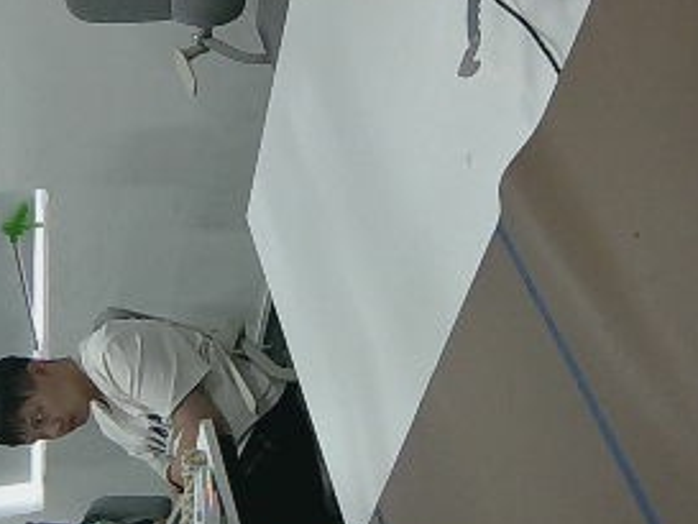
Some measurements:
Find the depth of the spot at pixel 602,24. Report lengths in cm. approx. 67.2 centimetres
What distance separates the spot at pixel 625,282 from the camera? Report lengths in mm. approx. 688 millimetres
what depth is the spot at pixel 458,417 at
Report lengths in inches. approx. 36.7 inches
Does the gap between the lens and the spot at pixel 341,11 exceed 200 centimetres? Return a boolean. false
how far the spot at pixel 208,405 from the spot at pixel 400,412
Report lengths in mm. approx. 1328 millimetres
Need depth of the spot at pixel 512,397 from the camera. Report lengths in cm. approx. 83.9 centimetres
